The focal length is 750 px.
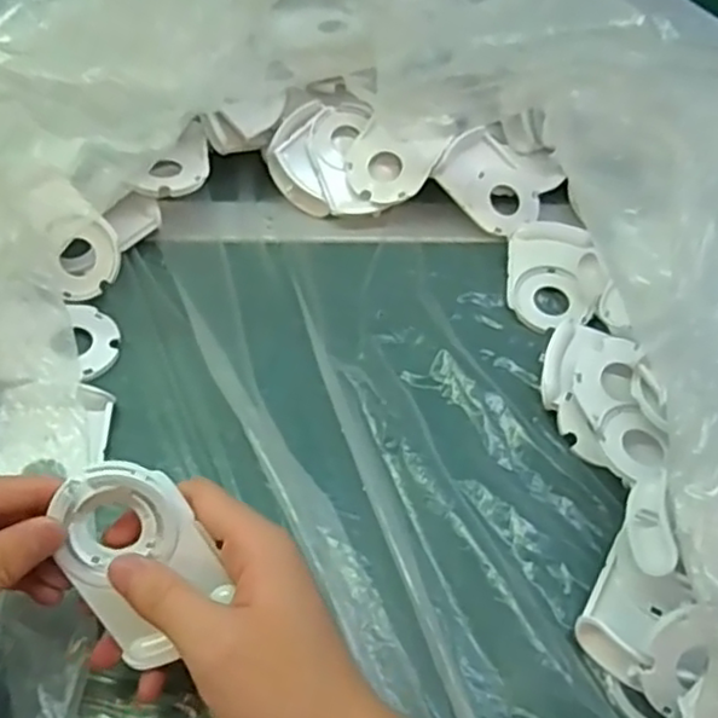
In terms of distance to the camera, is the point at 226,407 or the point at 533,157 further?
the point at 533,157

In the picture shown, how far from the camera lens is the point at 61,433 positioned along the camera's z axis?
38.5 centimetres

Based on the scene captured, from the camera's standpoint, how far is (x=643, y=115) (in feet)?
1.45

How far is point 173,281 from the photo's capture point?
47.2 cm

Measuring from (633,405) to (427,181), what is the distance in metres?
0.22

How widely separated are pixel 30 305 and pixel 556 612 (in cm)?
31.3

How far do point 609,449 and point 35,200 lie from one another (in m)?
0.36

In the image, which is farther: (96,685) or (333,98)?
(333,98)

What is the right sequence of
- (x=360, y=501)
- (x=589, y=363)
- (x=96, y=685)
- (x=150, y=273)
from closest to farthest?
(x=96, y=685), (x=360, y=501), (x=589, y=363), (x=150, y=273)

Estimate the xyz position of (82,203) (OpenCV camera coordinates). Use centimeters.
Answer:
(-16.9, -9.5, 45.8)

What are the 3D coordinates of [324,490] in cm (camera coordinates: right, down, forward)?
(-1.8, 6.8, 38.9)

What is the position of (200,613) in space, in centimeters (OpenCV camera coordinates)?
(-5.8, 9.2, 27.2)

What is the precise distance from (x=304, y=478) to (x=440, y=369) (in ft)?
0.36

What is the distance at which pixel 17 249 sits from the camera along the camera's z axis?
0.40m

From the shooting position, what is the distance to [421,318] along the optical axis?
1.562ft

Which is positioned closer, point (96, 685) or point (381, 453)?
point (96, 685)

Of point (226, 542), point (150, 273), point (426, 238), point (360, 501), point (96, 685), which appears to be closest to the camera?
point (226, 542)

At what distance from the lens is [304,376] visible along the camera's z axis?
43.4 cm

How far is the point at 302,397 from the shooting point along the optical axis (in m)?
0.42

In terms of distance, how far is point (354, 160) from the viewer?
1.728 feet

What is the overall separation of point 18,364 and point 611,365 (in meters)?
0.32

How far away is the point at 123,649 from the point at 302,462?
0.420 ft

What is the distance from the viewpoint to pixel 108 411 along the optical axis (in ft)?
1.35
